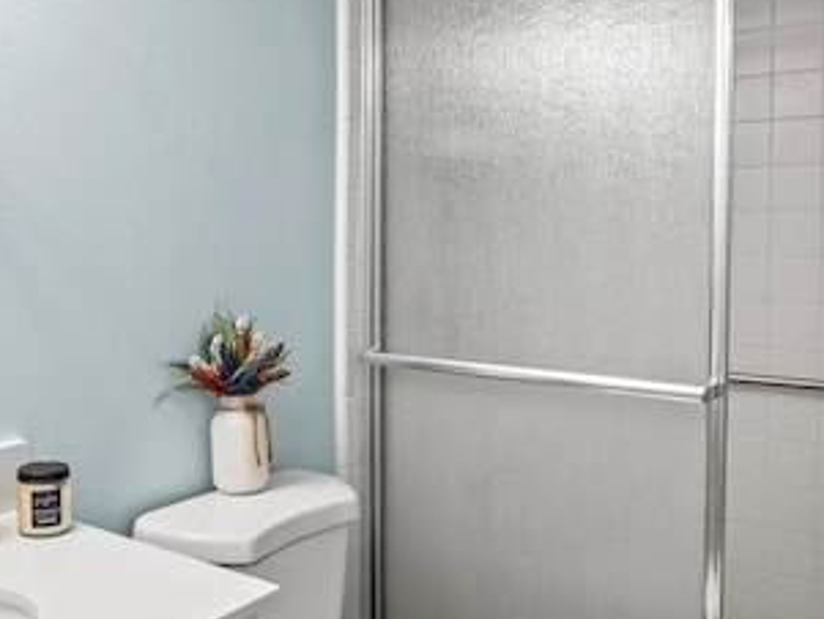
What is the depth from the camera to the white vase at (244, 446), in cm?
176.5
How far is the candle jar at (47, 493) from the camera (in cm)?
139.1
